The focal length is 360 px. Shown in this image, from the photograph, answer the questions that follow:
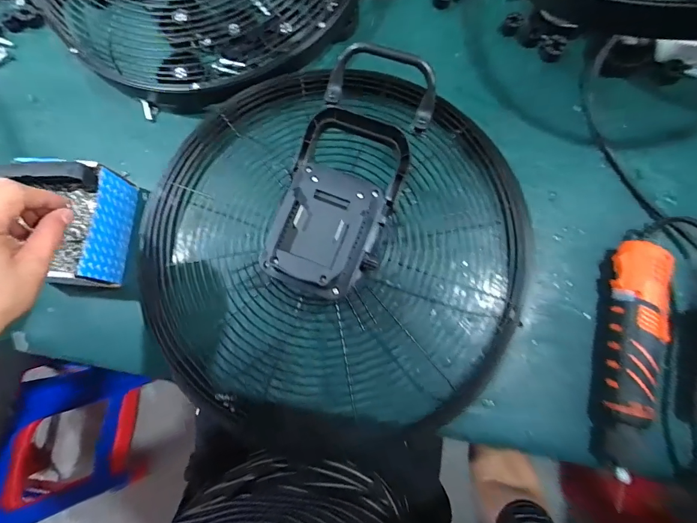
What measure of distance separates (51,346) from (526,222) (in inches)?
23.27

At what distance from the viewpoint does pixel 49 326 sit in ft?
1.434

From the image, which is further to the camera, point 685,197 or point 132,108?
point 685,197

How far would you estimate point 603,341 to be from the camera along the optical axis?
38.4 centimetres

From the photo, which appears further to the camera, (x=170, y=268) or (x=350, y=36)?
(x=350, y=36)

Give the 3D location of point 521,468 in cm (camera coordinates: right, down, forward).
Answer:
(23.3, 27.9, 48.7)

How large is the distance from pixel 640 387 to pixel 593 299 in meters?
0.096

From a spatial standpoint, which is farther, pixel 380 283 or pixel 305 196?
pixel 380 283

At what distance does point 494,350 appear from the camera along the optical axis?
0.411 m

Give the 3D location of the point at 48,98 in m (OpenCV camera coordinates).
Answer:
(-0.403, -0.218, 0.484)

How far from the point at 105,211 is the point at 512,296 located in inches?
18.66

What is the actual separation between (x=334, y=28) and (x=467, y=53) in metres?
0.178

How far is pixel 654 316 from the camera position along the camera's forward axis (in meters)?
0.362

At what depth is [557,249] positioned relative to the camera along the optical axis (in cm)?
42.6

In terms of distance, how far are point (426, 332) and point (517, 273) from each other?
0.418 feet

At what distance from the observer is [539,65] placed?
0.471 metres

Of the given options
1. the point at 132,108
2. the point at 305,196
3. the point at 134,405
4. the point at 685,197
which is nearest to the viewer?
the point at 305,196

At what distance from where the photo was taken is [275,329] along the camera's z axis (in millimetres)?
429

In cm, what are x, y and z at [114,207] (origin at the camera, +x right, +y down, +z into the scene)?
(-27.6, -6.3, 42.3)

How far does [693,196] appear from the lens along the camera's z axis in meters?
0.550

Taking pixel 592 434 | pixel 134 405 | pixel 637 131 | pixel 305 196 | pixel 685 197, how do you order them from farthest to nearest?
pixel 134 405
pixel 685 197
pixel 637 131
pixel 592 434
pixel 305 196

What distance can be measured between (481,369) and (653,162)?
0.314m

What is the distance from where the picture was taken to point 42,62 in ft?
1.629
